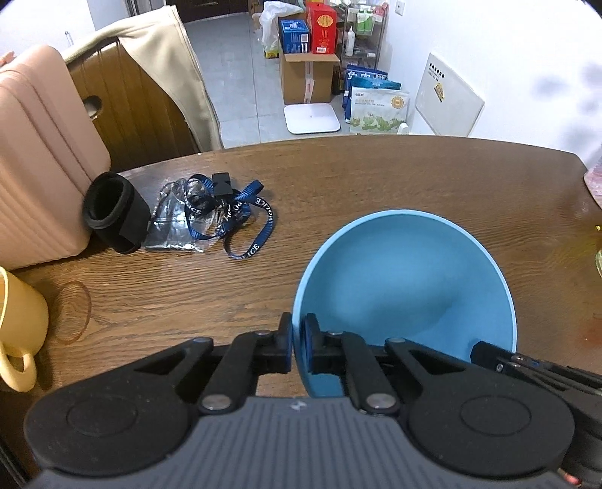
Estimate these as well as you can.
Camera-to-light blue bowl at pixel column 406, row 278 range?
7.5 inches from the camera.
Determine whether the brown wooden table at pixel column 376, row 180 is positioned at a distance of less than 30 inches from the camera. (Y/N)
Y
